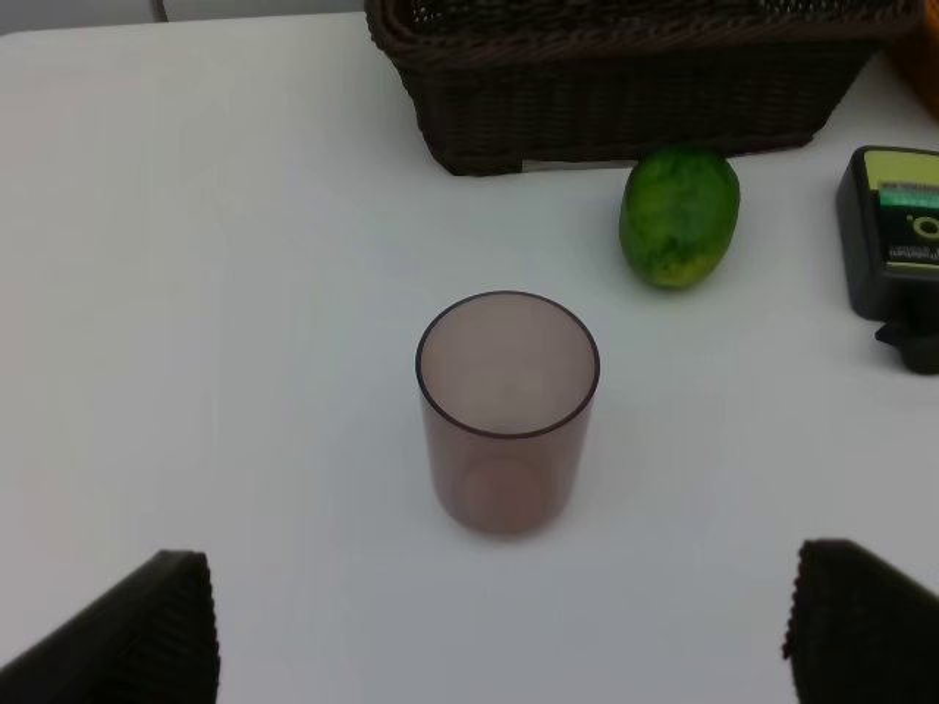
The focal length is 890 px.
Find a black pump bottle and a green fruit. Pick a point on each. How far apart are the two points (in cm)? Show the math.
Black pump bottle: pixel (895, 236), depth ≈ 45.3 cm
Green fruit: pixel (678, 216), depth ≈ 44.8 cm
Gap across the image ≈ 11.0 cm
Depth gap = 45.3 − 44.8 = 0.5 cm
Total distance = √(gap across the image² + depth gap²) = √(11.0² + 0.5²) = 11.0 cm
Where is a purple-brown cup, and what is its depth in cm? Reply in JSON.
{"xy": [509, 412], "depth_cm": 38.9}
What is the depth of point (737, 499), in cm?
41.5
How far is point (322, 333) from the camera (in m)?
0.48
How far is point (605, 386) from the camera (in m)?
0.45
